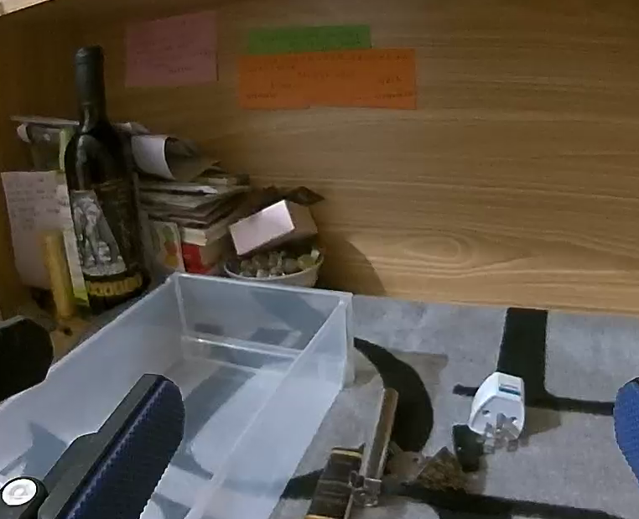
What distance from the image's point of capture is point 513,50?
45.6 cm

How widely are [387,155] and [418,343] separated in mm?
206

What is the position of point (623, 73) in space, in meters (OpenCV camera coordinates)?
(0.293, -0.183, 0.419)

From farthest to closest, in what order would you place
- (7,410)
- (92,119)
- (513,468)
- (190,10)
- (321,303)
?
(190,10)
(92,119)
(321,303)
(513,468)
(7,410)

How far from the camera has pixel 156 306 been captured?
0.415 m

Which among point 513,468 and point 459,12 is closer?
point 513,468

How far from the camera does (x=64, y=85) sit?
24.40 inches

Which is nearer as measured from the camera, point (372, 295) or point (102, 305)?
point (102, 305)

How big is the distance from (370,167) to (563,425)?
338 millimetres

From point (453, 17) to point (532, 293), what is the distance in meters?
0.307

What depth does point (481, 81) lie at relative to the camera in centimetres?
48.0

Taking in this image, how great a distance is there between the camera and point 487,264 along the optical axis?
0.540m

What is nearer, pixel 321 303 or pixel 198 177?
pixel 321 303

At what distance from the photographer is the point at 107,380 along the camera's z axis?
1.173ft

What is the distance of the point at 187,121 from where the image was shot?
62.1 centimetres

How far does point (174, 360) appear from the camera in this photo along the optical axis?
440 mm

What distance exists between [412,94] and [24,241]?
1.606ft

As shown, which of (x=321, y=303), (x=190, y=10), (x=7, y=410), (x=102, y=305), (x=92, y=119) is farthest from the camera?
(x=190, y=10)

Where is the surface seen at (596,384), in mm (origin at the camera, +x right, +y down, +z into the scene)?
(221, 105, 368)

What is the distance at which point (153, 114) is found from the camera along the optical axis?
0.636m

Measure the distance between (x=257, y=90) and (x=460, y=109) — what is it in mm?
233

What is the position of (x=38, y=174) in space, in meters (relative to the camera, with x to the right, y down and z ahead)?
(-0.330, -0.093, 0.533)

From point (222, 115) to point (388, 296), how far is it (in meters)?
0.292
